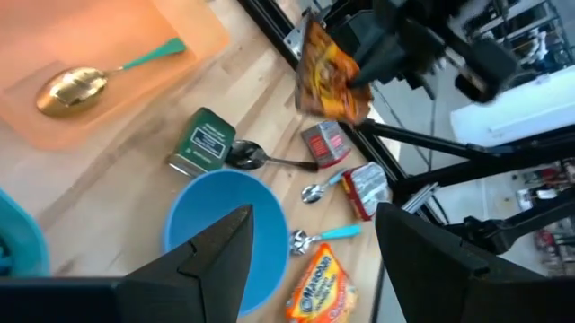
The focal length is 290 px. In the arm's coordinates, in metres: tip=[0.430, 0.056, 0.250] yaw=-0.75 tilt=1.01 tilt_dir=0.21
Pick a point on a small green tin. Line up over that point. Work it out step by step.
Small green tin: pixel (196, 158)
Where the gripper would land: (122, 262)
Error right in the image ≈ 0.049 m
Error up in the image ≈ 0.119 m
Image right, in the arm's axes = (cos(yaw), sin(yaw)) = (cos(-0.75), sin(-0.75)) = (0.732, -0.682)
Image up, in the arm's axes = (-sin(yaw), cos(yaw)) = (0.682, 0.732)
Move = error right × image right + error up × image up = 0.049 × (0.732, -0.682) + 0.119 × (0.682, 0.732) = (0.117, 0.054) m
New position = tip + move = (0.430, 0.056) + (0.117, 0.054) = (0.547, 0.110) m
Length of the move = √(0.117² + 0.054²) = 0.129 m
Lined up already (within 0.02 m)? 0.129 ≥ 0.02, so no
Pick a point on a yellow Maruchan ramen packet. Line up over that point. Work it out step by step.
Yellow Maruchan ramen packet: pixel (322, 301)
Where the gripper would land: (122, 262)
Error right in the image ≈ 0.255 m
Error up in the image ≈ -0.039 m
Image right, in the arm's axes = (cos(yaw), sin(yaw)) = (cos(-0.75), sin(-0.75)) = (0.732, -0.682)
Image up, in the arm's axes = (-sin(yaw), cos(yaw)) = (0.682, 0.732)
Move = error right × image right + error up × image up = 0.255 × (0.732, -0.682) + (-0.039) × (0.682, 0.732) = (0.160, -0.202) m
New position = tip + move = (0.430, 0.056) + (0.160, -0.202) = (0.590, -0.146) m
Length of the move = √(0.160² + (-0.202)²) = 0.258 m
Lined up already (within 0.02 m)? 0.258 ≥ 0.02, so no
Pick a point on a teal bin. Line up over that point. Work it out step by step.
Teal bin: pixel (24, 258)
Where the gripper would land: (122, 262)
Error right in the image ≈ -0.076 m
Error up in the image ≈ -0.008 m
Image right, in the arm's axes = (cos(yaw), sin(yaw)) = (cos(-0.75), sin(-0.75)) = (0.732, -0.682)
Image up, in the arm's axes = (-sin(yaw), cos(yaw)) = (0.682, 0.732)
Move = error right × image right + error up × image up = -0.076 × (0.732, -0.682) + (-0.008) × (0.682, 0.732) = (-0.061, 0.046) m
New position = tip + move = (0.430, 0.056) + (-0.061, 0.046) = (0.369, 0.102) m
Length of the move = √((-0.061)² + 0.046²) = 0.076 m
Lined up already (within 0.02 m)? 0.076 ≥ 0.02, so no
